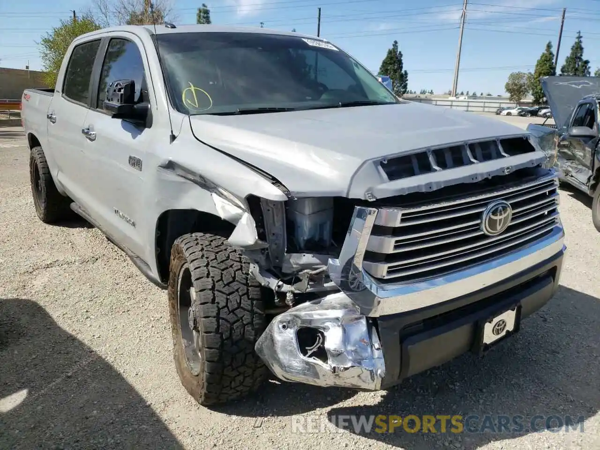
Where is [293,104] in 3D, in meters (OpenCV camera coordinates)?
(-0.04, -0.75, 3.08)

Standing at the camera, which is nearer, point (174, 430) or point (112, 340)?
point (174, 430)

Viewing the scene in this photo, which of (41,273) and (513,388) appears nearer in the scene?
(513,388)

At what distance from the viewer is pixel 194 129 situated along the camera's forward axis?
8.79ft

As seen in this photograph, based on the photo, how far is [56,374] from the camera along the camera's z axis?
2.94m

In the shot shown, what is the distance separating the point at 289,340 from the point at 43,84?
38.5m

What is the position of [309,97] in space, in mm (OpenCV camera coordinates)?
(59, -825, 3221)

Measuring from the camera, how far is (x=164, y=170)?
2758 mm

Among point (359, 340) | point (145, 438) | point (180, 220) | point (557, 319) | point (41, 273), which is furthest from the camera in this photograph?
point (41, 273)

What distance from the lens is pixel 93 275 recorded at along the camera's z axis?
4.41 meters

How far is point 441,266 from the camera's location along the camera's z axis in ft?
7.09

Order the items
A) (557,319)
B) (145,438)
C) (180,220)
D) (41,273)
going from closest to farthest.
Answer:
1. (145,438)
2. (180,220)
3. (557,319)
4. (41,273)

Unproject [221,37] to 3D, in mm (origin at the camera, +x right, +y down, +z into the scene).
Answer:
(-545, -1291, 3424)

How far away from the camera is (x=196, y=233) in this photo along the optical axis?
109 inches

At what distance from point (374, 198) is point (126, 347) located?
214 centimetres

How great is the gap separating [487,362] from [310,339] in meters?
1.51

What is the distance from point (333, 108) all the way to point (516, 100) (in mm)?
72245

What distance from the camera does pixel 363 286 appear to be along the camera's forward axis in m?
2.00

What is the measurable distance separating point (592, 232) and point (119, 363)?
18.5ft

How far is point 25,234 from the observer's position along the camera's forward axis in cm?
546

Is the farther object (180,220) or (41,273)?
(41,273)

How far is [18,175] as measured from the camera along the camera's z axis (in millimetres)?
8992

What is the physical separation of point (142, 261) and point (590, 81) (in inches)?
345
